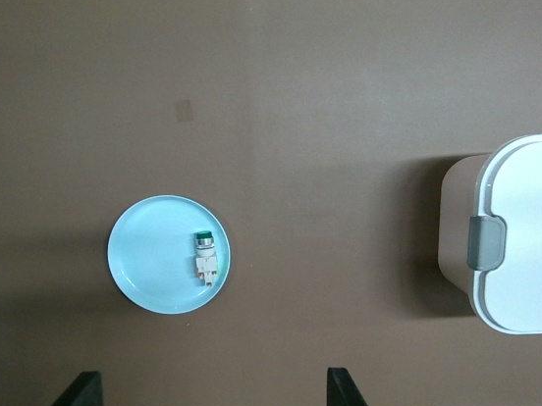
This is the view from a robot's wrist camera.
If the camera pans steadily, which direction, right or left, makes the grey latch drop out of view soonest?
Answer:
left
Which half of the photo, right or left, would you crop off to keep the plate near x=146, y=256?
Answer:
right
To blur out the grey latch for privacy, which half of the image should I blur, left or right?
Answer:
right
